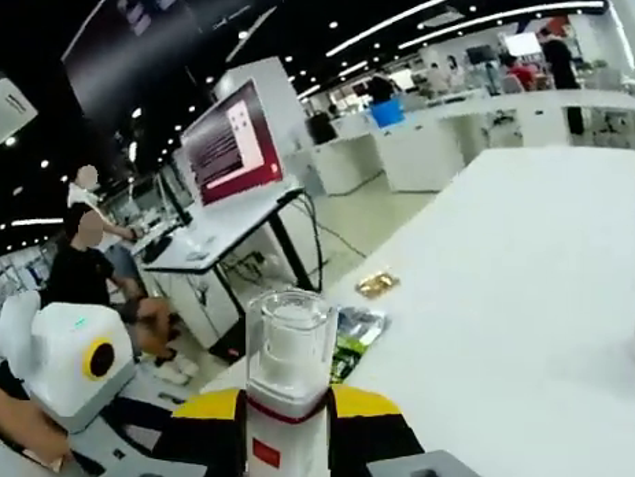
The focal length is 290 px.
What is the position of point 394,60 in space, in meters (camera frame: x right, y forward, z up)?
(1.629, 4.933, 3.585)

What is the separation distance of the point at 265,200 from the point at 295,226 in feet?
5.357

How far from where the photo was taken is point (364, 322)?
414 mm

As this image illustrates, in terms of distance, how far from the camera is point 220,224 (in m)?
0.557

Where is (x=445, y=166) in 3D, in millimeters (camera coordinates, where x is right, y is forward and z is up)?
(1221, 2528, 696)

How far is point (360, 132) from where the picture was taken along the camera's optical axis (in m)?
3.150

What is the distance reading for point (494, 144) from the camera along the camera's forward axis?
124.16 inches

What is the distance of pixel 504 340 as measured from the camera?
0.284 meters

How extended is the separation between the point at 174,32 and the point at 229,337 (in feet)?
5.564

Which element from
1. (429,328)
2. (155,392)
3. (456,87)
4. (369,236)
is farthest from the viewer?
(456,87)

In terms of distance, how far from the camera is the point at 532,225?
0.454 meters

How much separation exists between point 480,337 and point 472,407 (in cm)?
10.0

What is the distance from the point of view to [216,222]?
1.890 ft

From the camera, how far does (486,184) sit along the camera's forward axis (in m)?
0.701

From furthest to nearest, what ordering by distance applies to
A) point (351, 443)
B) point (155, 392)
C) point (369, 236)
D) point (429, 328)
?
point (369, 236) → point (429, 328) → point (155, 392) → point (351, 443)

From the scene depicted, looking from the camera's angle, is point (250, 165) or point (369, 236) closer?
point (250, 165)

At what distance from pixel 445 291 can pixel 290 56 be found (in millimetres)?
5670

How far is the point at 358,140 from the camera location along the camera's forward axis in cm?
371.8

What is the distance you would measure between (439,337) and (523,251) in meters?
0.235

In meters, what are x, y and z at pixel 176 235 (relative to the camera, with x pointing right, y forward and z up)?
(-0.365, 0.692, 0.014)

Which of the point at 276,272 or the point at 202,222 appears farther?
the point at 276,272

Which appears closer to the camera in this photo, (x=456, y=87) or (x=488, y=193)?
(x=488, y=193)

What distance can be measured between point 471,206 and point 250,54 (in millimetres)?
4774
